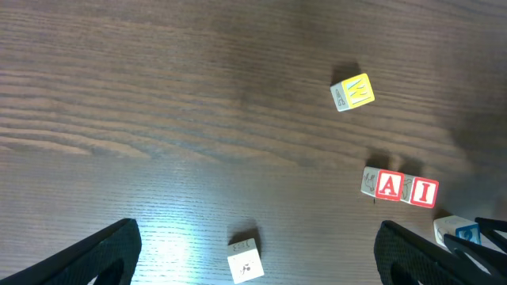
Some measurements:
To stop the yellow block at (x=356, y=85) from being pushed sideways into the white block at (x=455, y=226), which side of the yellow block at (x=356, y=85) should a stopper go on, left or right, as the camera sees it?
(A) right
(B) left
(A) right
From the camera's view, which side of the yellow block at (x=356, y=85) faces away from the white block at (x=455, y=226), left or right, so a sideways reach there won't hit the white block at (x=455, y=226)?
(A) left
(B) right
(A) left
